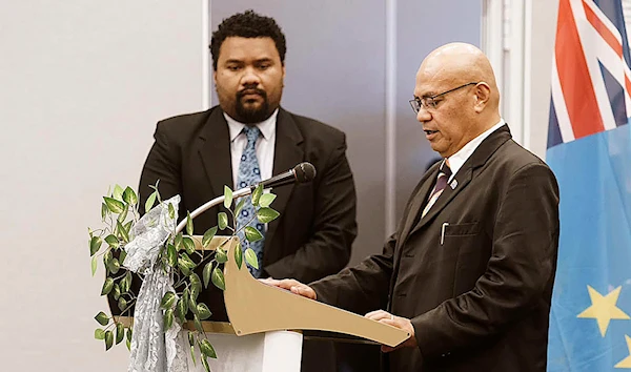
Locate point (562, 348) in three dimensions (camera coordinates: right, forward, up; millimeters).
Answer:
(922, 6995, -607)

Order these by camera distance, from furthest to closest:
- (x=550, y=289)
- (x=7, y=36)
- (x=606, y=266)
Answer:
1. (x=7, y=36)
2. (x=606, y=266)
3. (x=550, y=289)

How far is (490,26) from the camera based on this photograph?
29.9ft

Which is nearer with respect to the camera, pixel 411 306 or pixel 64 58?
pixel 411 306

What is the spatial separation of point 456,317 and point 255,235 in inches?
41.1

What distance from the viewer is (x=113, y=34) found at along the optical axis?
27.4 ft

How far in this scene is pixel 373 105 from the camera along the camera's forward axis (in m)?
8.98

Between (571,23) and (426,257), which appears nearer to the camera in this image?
(426,257)

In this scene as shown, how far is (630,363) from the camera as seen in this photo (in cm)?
686

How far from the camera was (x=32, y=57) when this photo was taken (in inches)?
322

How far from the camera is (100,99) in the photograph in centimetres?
831

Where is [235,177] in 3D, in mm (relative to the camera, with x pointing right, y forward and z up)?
(-306, 7126, 34)

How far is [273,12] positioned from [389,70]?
0.65 m

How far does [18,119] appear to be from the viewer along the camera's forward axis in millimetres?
8166

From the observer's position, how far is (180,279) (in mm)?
4053

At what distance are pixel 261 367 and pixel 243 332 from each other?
0.59ft

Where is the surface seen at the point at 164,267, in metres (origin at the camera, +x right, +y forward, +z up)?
(-0.32, 4.00, -0.17)

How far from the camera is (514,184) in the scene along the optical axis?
494 cm

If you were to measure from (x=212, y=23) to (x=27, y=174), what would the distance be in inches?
44.9

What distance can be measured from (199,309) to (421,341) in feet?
3.61

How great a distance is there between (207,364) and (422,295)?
53.3 inches

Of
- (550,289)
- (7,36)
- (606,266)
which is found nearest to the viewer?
(550,289)

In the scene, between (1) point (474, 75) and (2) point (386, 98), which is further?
(2) point (386, 98)
